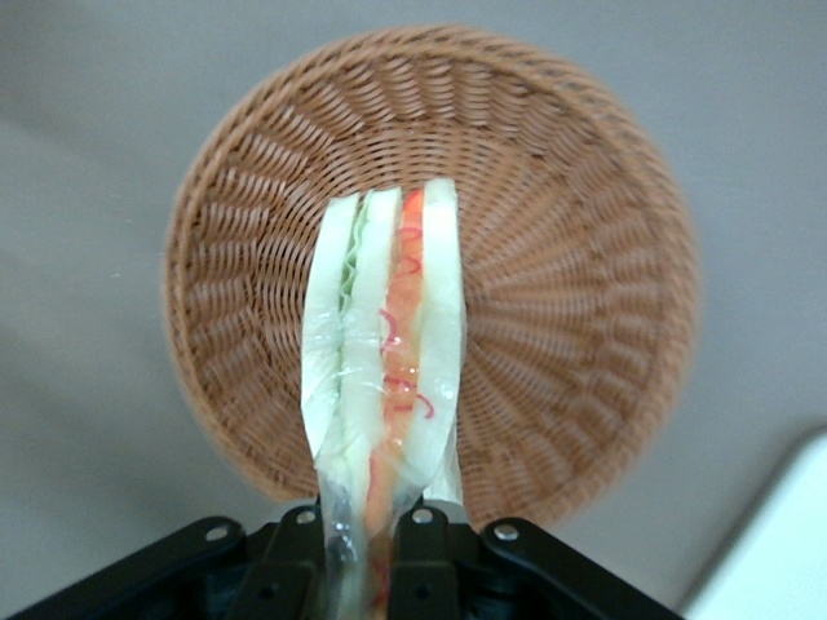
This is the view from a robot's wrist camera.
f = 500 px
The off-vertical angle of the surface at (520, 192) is 85°.
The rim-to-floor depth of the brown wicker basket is 4.4 cm.
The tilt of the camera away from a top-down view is 12°.
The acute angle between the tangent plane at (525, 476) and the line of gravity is 33°.
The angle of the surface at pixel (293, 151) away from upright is 29°.
